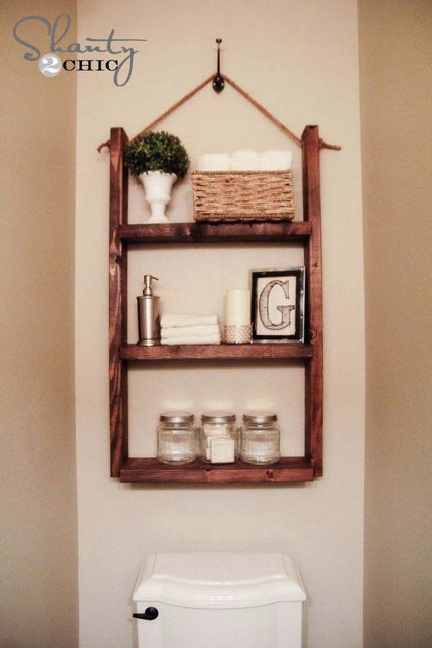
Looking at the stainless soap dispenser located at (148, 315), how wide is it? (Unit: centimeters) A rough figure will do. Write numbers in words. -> Six centimetres.
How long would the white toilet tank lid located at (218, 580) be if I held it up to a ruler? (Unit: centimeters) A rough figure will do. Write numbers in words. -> Forty centimetres.
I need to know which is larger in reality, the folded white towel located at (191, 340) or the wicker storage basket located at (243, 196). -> The wicker storage basket.
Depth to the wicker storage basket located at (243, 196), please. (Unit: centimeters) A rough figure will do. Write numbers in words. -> One hundred thirty-five centimetres.
